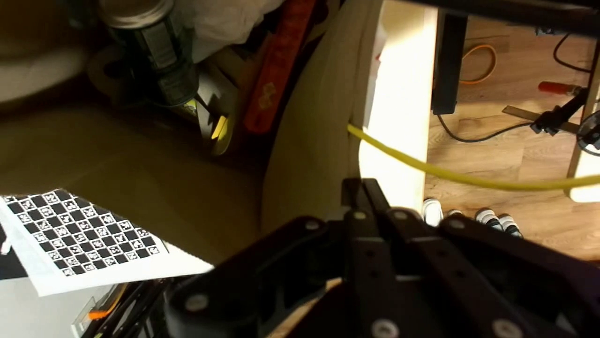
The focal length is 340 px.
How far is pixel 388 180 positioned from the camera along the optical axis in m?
0.594

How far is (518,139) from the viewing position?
1.436 metres

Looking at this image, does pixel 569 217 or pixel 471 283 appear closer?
pixel 471 283

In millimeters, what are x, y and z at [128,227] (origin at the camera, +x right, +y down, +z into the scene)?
(-283, 95, 561)

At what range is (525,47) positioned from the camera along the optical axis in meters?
1.279

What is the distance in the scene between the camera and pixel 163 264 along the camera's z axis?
23.73 inches

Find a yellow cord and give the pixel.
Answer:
(424,167)

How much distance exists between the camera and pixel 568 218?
5.308 ft

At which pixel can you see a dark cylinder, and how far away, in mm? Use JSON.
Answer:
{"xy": [159, 51], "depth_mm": 273}

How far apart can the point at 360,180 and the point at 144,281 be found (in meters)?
1.331

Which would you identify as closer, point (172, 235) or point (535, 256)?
point (535, 256)

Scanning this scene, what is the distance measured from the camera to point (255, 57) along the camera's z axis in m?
0.311

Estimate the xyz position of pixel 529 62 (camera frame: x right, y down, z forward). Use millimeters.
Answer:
(860, -407, 1301)

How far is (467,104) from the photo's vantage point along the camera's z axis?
1.358 m

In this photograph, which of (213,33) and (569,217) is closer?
(213,33)

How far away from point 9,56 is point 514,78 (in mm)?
1518

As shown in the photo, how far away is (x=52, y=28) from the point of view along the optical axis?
0.773 ft

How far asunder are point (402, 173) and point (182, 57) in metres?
0.417

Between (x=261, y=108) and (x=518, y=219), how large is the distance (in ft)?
5.492
